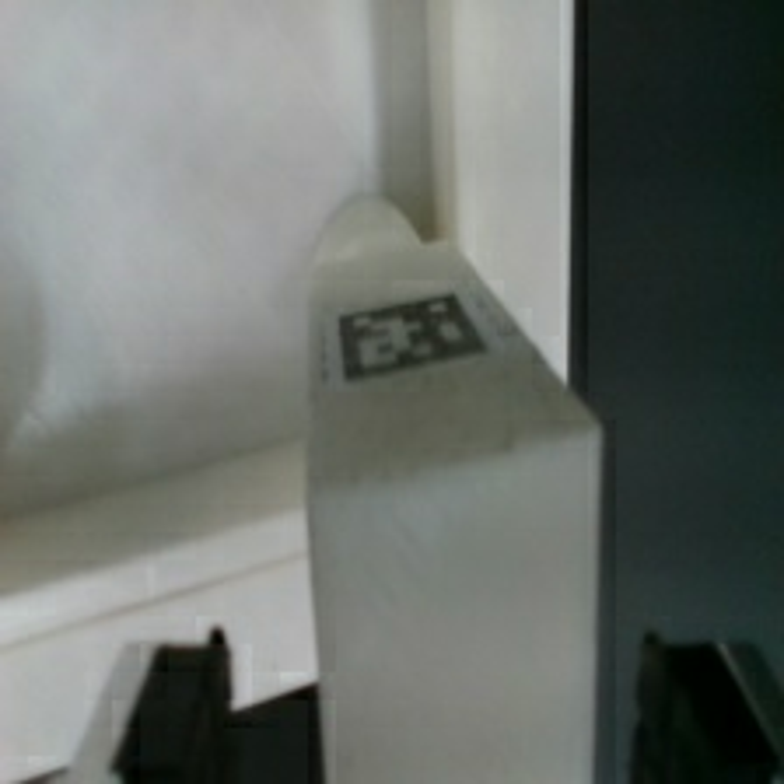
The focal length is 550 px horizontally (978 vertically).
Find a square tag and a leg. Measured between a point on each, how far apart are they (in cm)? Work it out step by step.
Square tag: at (404, 337), depth ≈ 8.6 cm
Leg: at (449, 526), depth ≈ 6.1 cm
Gap in the image plane ≈ 1.4 cm
Depth gap = 8.6 - 6.1 = 2.5 cm
Straight-line distance = √(gap in the image plane² + depth gap²) = √(1.4² + 2.5²) = 2.9 cm
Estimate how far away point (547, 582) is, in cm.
6.5
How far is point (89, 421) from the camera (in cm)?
14.5
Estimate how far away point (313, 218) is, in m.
0.143
